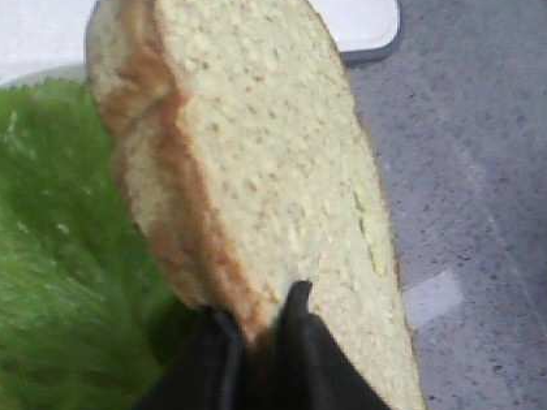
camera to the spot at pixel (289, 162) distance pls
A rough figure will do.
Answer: 13 cm
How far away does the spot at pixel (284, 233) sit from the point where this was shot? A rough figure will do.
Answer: 13 cm
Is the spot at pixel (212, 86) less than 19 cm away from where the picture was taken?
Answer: yes
